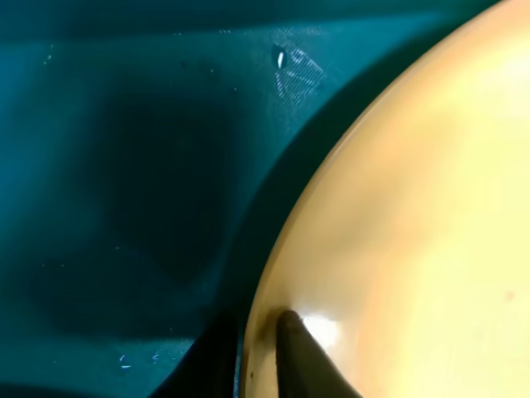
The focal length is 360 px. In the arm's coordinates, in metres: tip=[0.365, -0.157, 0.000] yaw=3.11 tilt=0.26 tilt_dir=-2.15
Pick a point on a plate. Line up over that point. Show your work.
Plate: pixel (454, 199)
Going straight down, the gripper lands at: (252, 326)
Gap right in the image ≈ 0.056 m
Gap up in the image ≈ 0.033 m
Image right, in the arm's axes = (cos(yaw), sin(yaw)) = (cos(3.11), sin(3.11)) = (-1.000, 0.032)
Image up, in the arm's axes = (-sin(yaw), cos(yaw)) = (-0.032, -1.000)
Move = gap right * image right + gap up * image up = 0.056 * (-1.000, 0.032) + 0.033 * (-0.032, -1.000) = (-0.057, -0.031) m
Goal = tip + move = (0.365, -0.157) + (-0.057, -0.031) = (0.308, -0.188) m
Distance to move = sqrt((-0.057)^2 + (-0.031)^2) = 0.065 m
Lined up before moving (within 0.02 m)? 0.065 >= 0.02, so no
